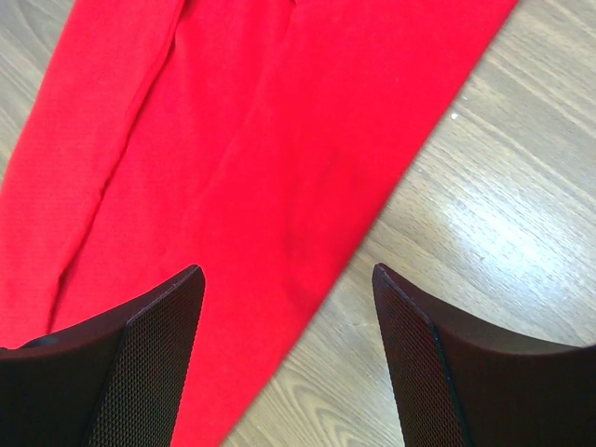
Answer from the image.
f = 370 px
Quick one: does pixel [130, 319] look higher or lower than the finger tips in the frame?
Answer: lower
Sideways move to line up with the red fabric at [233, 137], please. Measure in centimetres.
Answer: left: 3.7 centimetres
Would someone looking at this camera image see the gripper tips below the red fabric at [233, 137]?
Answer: yes
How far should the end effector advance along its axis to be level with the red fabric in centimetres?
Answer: 11.7 centimetres
